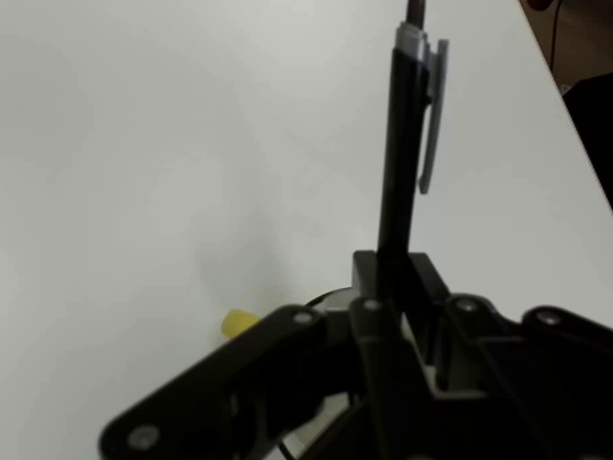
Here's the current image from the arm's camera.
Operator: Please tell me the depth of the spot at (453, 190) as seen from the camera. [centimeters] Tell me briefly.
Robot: Roughly 36.1 cm.
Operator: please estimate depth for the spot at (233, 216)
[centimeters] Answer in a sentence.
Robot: It's roughly 34.6 cm from the lens.
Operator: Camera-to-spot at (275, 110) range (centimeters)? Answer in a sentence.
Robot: That's 37.0 cm.
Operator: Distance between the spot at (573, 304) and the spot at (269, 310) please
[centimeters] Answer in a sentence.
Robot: That's roughly 21.2 cm.
